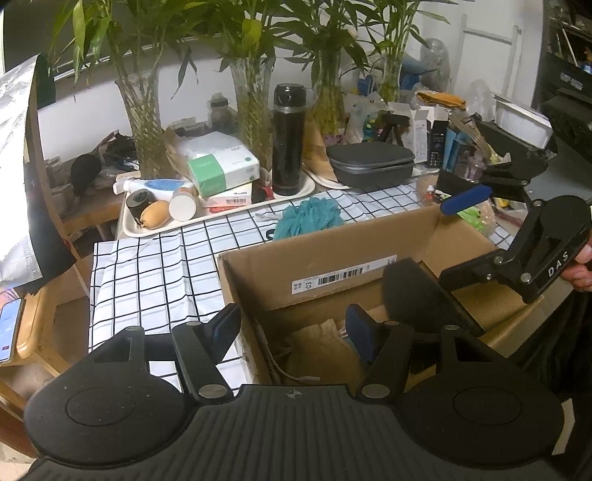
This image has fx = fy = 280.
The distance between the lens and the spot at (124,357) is eight centimetres.
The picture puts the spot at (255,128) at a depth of sixty-two centimetres.
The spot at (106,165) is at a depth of seventy-three centimetres.
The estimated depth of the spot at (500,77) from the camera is eighty-one centimetres.
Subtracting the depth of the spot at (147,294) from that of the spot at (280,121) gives eleven centimetres.
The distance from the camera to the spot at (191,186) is fifty-four centimetres.
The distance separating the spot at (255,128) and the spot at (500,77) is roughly one hundred seventeen centimetres.
